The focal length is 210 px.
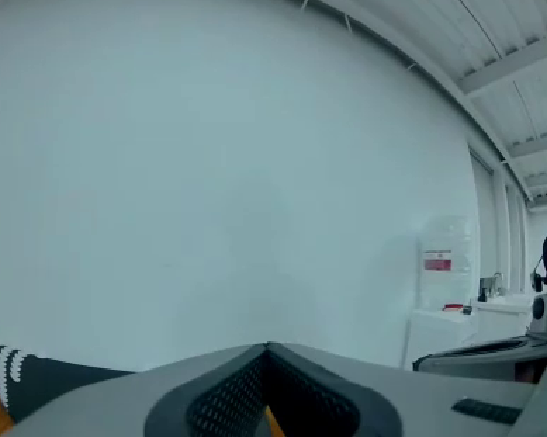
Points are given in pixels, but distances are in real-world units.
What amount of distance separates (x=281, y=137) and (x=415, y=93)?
1.445 meters

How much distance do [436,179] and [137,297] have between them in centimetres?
183.6

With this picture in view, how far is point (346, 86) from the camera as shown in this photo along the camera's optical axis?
108.3cm

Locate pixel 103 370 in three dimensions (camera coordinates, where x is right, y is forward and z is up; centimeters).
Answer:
(-54.7, 46.8, -47.4)

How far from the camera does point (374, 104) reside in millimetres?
1152

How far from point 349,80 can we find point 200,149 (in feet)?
3.218

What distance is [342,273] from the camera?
0.855m

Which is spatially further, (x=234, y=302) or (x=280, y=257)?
(x=280, y=257)

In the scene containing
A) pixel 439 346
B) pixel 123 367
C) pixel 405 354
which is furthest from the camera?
pixel 405 354

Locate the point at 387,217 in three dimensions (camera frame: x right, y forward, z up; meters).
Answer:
(0.585, 1.018, 0.013)

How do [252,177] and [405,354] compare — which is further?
[405,354]

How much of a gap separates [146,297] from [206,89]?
0.797 m

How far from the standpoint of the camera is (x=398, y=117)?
1237 millimetres

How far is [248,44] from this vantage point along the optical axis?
2.916ft

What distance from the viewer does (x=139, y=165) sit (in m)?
0.635

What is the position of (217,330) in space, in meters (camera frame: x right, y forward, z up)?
(-0.188, 0.635, -0.373)

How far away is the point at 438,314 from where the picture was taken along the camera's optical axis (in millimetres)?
839

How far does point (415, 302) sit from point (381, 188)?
0.681 metres

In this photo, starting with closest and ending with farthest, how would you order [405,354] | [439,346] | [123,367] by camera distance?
1. [123,367]
2. [439,346]
3. [405,354]

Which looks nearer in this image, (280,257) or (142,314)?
(142,314)

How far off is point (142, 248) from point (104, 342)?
0.333 meters

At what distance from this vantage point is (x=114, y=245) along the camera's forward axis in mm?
566

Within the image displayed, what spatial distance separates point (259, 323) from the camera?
27.21 inches
